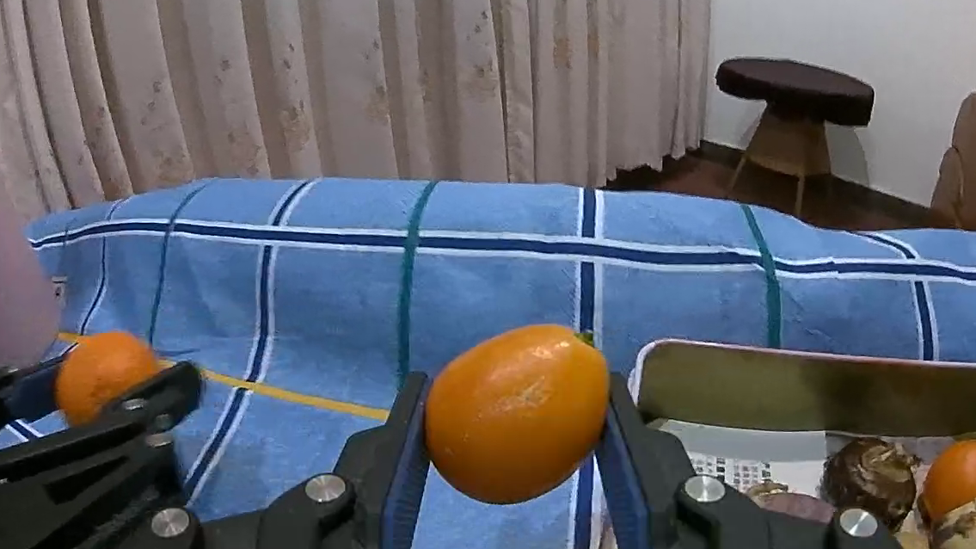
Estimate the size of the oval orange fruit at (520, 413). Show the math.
Real span ≈ 3.8 cm
Endpoints: (432, 458), (607, 370)
Apparent span = √((607 − 432)² + (458 − 370)²) = 196 px
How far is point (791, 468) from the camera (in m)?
0.168
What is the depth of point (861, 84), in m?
1.574
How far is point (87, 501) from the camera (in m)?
0.076
